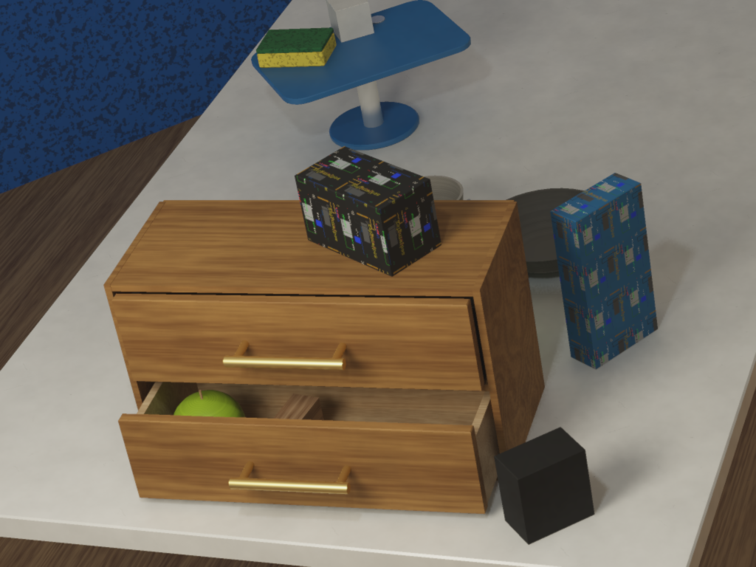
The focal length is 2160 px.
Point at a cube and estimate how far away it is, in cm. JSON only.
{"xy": [350, 18], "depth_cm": 271.7}
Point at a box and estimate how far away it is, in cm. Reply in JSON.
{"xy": [368, 210], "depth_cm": 200.6}
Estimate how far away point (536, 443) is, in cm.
201.8
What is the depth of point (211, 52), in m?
4.910
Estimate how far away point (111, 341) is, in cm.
244.1
